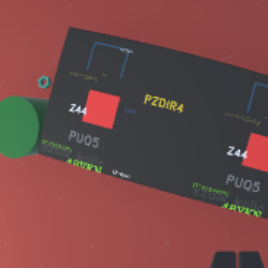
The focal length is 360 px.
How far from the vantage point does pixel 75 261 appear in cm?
30.7

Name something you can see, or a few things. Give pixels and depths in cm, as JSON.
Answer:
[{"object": "cylinder", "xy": [18, 125], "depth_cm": 26.1}, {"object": "box", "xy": [186, 125], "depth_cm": 21.7}]

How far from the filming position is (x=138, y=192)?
0.290 m

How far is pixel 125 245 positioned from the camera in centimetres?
29.5

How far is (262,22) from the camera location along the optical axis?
0.858 ft
